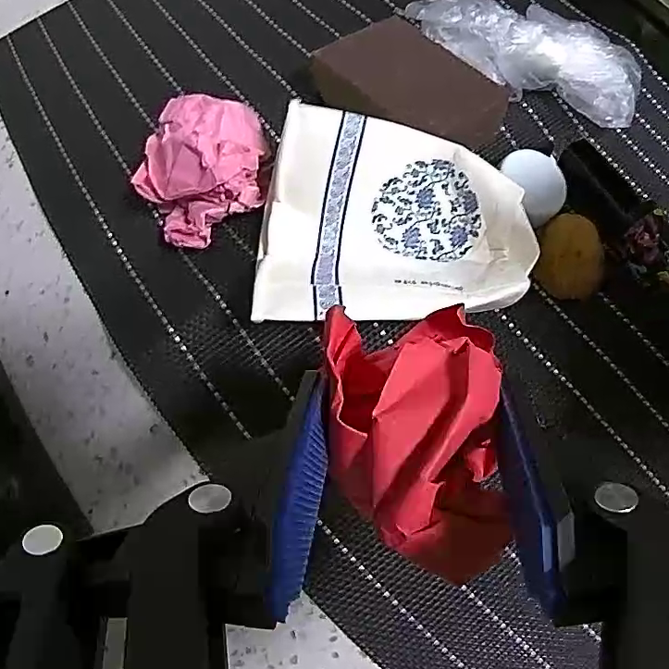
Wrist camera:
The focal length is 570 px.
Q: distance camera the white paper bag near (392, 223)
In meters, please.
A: ~0.204 meters
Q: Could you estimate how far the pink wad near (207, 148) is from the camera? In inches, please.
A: ~7.2 inches
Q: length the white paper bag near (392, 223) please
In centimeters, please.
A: ~9.7 centimeters
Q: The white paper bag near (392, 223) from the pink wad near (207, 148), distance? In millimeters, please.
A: ~70 millimeters
